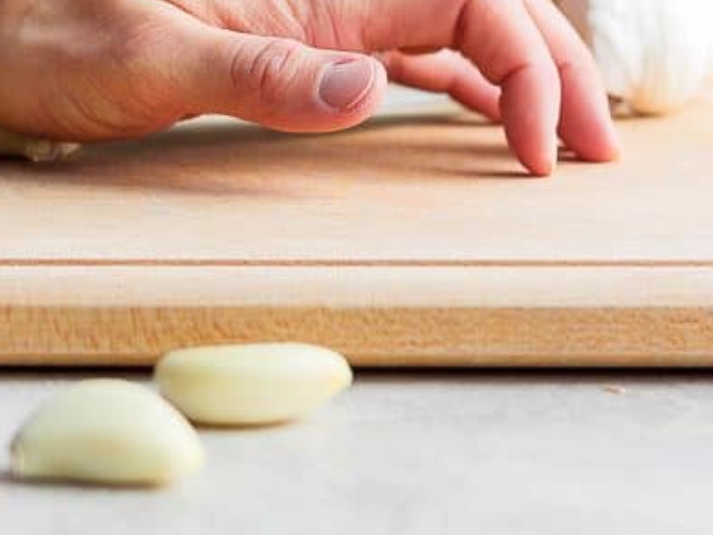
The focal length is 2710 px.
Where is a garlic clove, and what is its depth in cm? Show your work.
Position in the image: (107, 436)
Endpoints: (13, 438), (198, 438)
Span in the image = 198 - 13 = 185 px
Physical span: about 3.2 cm
Distance from the camera = focal length * physical span / span in the image = 2710 * 3.2 / 185 = 46.9 cm
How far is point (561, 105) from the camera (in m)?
0.655
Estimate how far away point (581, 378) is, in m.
0.511
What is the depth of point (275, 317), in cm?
51.2
